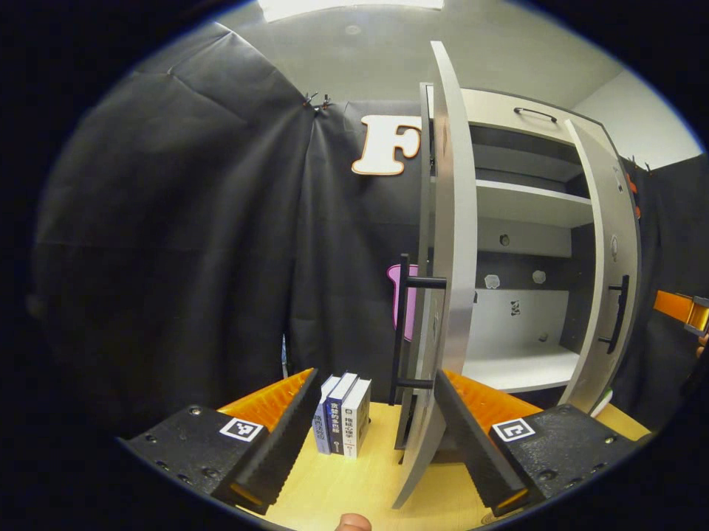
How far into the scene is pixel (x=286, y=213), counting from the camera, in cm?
66.9
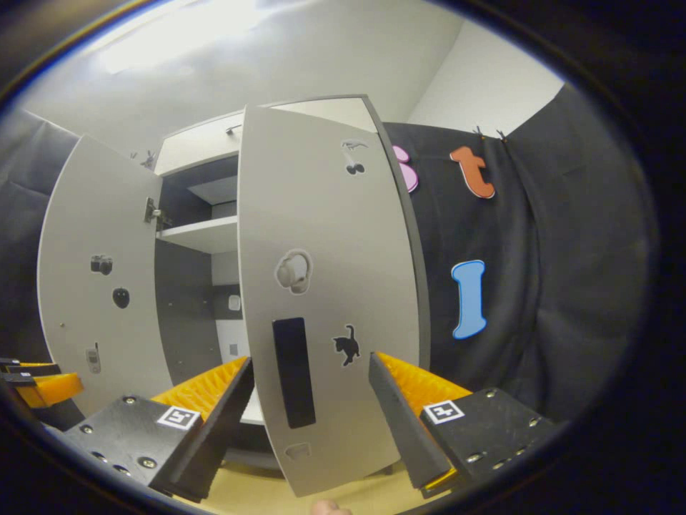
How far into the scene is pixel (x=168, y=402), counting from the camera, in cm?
6.4
